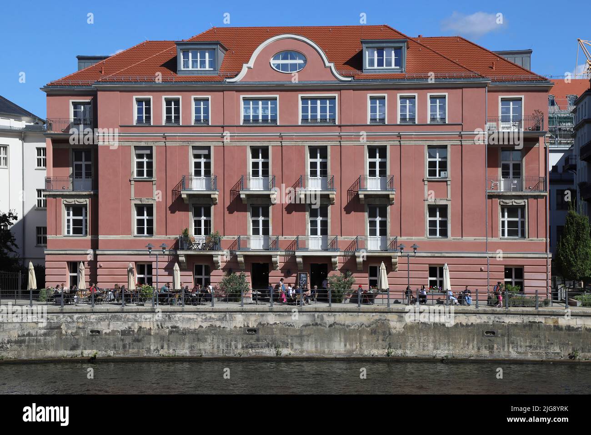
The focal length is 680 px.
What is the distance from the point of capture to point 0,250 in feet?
149

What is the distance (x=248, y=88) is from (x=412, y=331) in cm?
1696

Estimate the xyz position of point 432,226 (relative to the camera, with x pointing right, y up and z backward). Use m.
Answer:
(7.95, -0.51, -39.53)

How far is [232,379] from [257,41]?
23.1 metres

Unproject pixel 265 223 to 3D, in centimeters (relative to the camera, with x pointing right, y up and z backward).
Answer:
(-176, -36, -4019)

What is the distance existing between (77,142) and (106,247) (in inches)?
273

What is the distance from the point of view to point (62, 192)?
1628 inches

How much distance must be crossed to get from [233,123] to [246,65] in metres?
3.50

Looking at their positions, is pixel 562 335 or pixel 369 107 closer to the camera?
pixel 562 335

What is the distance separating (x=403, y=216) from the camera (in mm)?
39312

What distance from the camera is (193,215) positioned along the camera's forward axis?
40.5m

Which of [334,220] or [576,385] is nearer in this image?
[576,385]

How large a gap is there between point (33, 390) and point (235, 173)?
17.3 meters

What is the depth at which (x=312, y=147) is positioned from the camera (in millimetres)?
40000

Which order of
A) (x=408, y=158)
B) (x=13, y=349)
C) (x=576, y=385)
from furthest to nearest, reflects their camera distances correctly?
(x=408, y=158) > (x=13, y=349) > (x=576, y=385)

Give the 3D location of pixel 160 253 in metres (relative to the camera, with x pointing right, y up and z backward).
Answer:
(-7.97, -2.10, -40.16)

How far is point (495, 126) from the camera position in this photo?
40.0 m

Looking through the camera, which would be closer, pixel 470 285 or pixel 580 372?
pixel 580 372

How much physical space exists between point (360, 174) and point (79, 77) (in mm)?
18758

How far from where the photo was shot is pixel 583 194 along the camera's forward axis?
56156mm

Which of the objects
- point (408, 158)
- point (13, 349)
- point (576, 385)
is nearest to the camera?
point (576, 385)

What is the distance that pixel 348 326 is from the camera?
110 ft

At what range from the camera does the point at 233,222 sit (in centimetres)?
3997
